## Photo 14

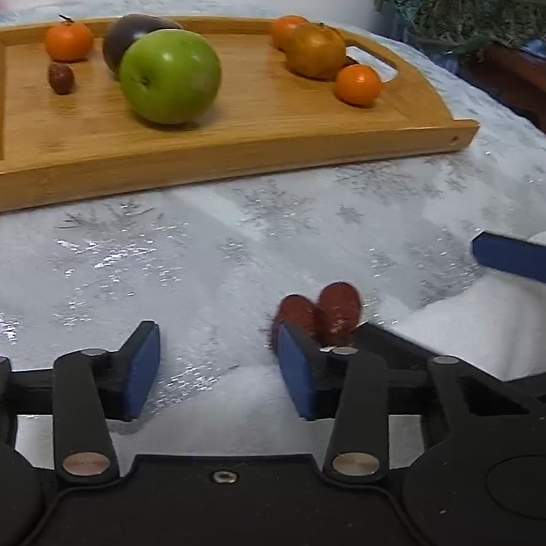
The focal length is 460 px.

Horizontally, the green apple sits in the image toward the left.
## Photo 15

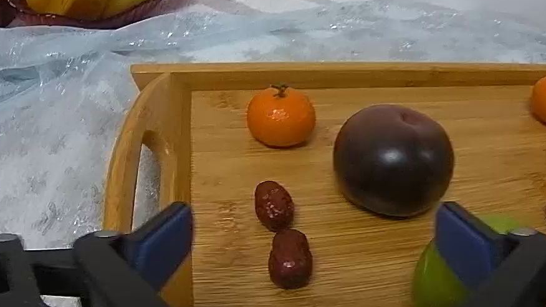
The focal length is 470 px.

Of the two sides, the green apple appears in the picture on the right.
